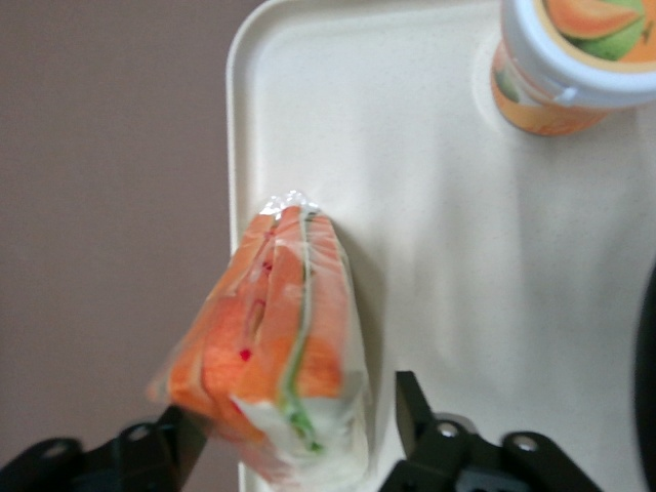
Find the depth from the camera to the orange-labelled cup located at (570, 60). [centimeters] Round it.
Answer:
9 cm, roughly.
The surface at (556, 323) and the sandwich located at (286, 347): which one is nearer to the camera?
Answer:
I'd say the sandwich located at (286, 347).
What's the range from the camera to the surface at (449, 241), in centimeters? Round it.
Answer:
18 cm.
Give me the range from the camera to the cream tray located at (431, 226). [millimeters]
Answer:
I'd estimate 181 mm.
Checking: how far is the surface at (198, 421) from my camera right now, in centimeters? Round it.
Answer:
It's about 12 cm away.
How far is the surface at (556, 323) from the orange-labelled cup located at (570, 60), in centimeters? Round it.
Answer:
Estimated: 12 cm.
